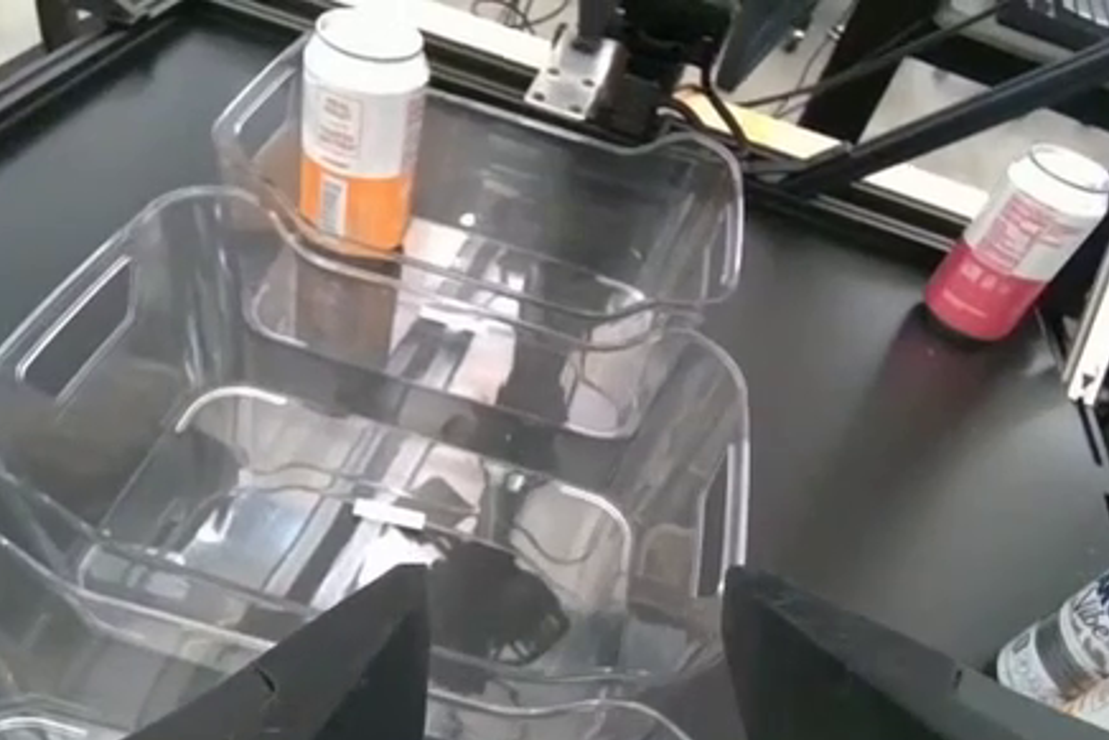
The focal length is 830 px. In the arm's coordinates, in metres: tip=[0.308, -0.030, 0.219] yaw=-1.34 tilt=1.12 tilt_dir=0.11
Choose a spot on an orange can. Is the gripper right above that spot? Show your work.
Orange can: pixel (365, 80)
Where the gripper would land: below the picture
Gap right in the picture ≈ -0.065 m
Gap up in the picture ≈ 0.368 m
Picture right, in the arm's axes = (cos(yaw), sin(yaw)) = (cos(-1.34), sin(-1.34)) = (0.229, -0.973)
Picture up, in the arm's axes = (-sin(yaw), cos(yaw)) = (0.973, 0.229)
Move = gap right * picture right + gap up * picture up = -0.065 * (0.229, -0.973) + 0.368 * (0.973, 0.229) = (0.343, 0.148) m
Target = tip + move = (0.308, -0.030) + (0.343, 0.148) = (0.651, 0.118) m
Distance to move = sqrt(0.343^2 + 0.148^2) = 0.374 m
Lined up (within 0.02 m)? 0.374 >= 0.02, so no
